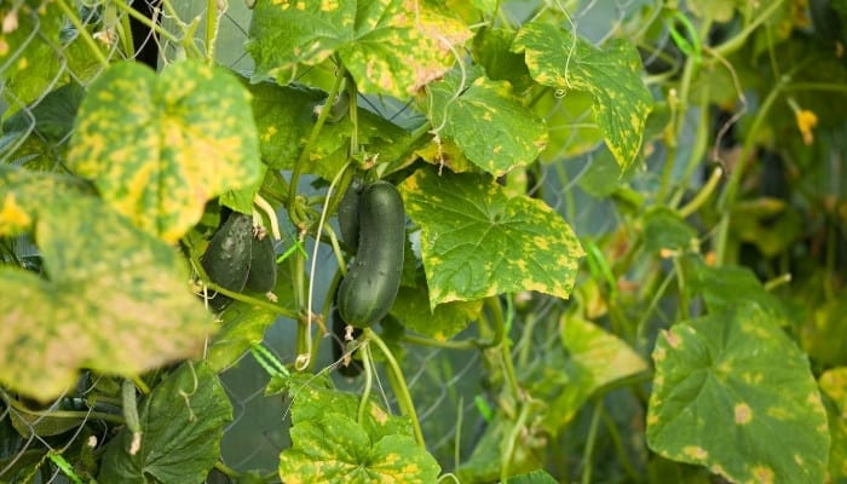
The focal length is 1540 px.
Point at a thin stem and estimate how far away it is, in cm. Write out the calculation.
Position in the image: (398, 386)
Endpoints: (369, 328), (425, 448)
Apparent size = sqrt((425 - 369)^2 + (448 - 328)^2) = 132 px
Physical size: about 10.9 cm
Distance = focal length * physical size / apparent size = 1540 * 10.9 / 132 = 127.2 cm
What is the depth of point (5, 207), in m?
0.95
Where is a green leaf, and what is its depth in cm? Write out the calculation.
Position in the image: (165, 142)
Endpoints: (70, 147), (257, 137)
Apparent size = sqrt((257 - 70)^2 + (147 - 137)^2) = 187 px
Physical size: about 11.6 cm
Distance = focal length * physical size / apparent size = 1540 * 11.6 / 187 = 95.5 cm
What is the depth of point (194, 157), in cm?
95.2
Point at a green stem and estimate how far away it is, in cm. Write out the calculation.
Position in the image: (311, 147)
Endpoints: (288, 215), (341, 64)
Apparent size = sqrt((341 - 288)^2 + (215 - 64)^2) = 160 px
Physical size: about 12.1 cm
Distance = focal length * physical size / apparent size = 1540 * 12.1 / 160 = 116.5 cm
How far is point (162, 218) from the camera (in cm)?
94.8
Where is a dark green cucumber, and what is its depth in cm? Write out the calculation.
Position in the image: (374, 257)
Endpoints: (362, 327), (389, 183)
Apparent size = sqrt((389 - 362)^2 + (327 - 183)^2) = 147 px
Physical size: about 11.1 cm
Distance = focal length * physical size / apparent size = 1540 * 11.1 / 147 = 116.3 cm
